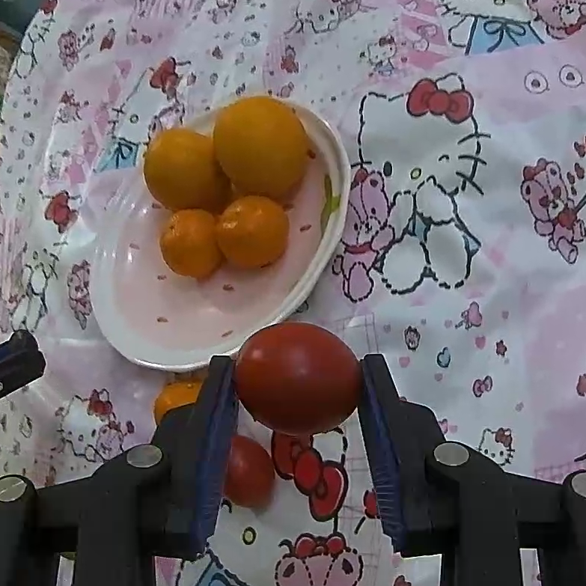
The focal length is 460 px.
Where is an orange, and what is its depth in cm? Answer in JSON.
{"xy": [251, 229], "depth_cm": 25.7}
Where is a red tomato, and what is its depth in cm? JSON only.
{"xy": [251, 468], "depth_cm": 20.4}
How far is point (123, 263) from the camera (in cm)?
32.3
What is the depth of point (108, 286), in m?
0.307
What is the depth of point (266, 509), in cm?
20.7
